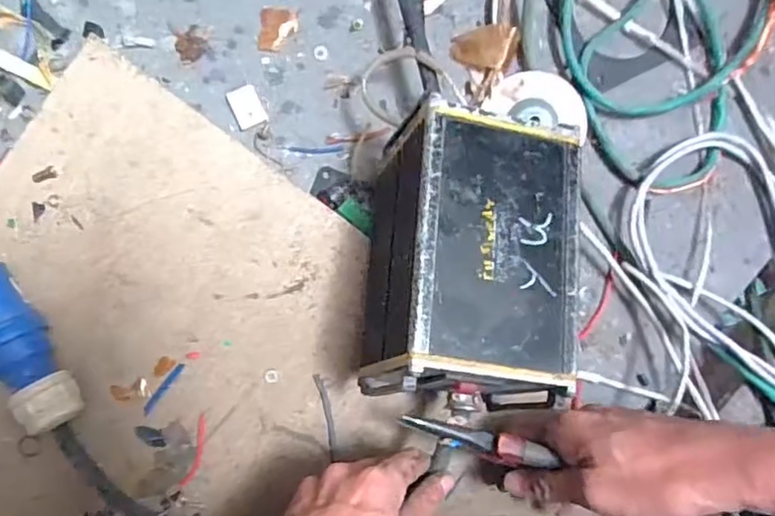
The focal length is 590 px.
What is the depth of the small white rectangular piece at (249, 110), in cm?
42.9
